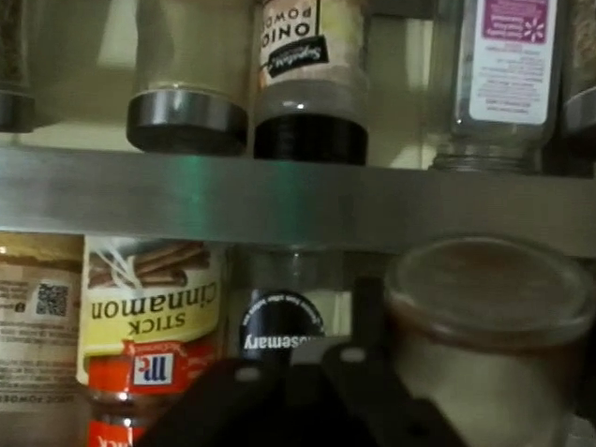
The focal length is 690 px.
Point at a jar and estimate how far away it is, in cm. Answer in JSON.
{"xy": [488, 408], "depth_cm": 14.2}
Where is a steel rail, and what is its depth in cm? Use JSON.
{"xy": [245, 198], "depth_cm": 19.5}
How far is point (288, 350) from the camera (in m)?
0.220
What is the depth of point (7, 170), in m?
0.187
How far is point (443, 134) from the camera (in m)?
0.263
